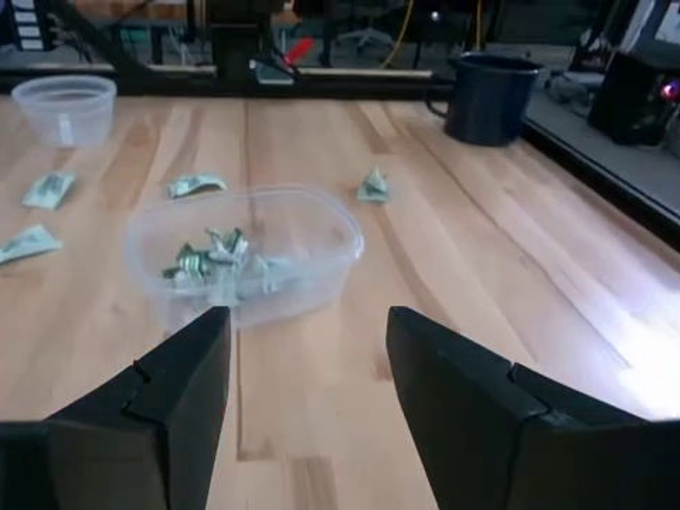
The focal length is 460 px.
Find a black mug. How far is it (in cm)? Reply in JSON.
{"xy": [495, 77], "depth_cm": 51.5}
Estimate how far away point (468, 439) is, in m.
0.073
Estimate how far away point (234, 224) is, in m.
0.379
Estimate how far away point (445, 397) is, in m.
0.080
